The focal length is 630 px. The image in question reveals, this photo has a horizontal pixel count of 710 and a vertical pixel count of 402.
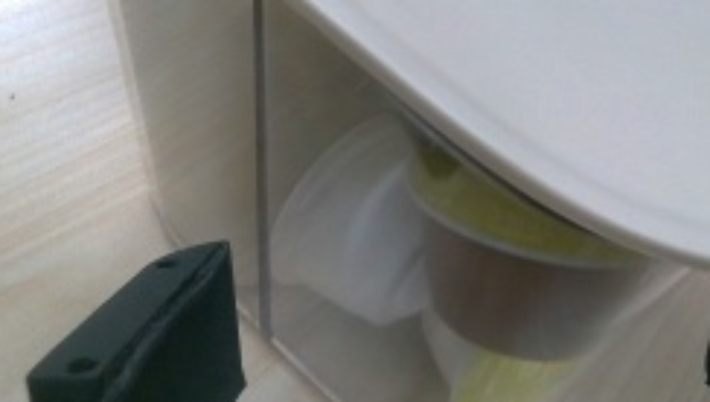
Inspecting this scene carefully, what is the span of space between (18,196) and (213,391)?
153mm

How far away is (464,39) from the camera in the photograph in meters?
0.09

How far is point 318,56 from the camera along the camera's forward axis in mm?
108

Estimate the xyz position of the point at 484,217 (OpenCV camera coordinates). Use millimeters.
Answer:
(21, 3, 99)

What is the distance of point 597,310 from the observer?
0.11 meters

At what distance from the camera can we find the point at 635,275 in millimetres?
98

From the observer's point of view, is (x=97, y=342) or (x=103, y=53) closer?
(x=97, y=342)

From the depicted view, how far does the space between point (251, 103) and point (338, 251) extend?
4.1cm

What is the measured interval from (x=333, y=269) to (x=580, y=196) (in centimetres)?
8.8

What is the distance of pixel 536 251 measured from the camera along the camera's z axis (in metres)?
0.10

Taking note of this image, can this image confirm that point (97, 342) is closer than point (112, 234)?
Yes

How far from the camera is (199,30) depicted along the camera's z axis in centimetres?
12.3

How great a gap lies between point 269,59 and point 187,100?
0.141 ft

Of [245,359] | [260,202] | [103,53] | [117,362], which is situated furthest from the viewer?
[103,53]

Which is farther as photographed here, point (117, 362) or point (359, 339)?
point (359, 339)

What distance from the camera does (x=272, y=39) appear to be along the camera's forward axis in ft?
0.34

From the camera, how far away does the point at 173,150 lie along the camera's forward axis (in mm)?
166

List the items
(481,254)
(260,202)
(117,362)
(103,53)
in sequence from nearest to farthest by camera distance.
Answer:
(117,362), (481,254), (260,202), (103,53)

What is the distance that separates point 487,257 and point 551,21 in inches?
1.55

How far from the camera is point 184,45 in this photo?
0.429 ft

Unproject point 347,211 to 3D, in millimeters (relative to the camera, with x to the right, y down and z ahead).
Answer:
(-1, 2, 141)

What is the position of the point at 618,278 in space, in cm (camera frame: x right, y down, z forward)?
(4.2, 1.2, 9.8)
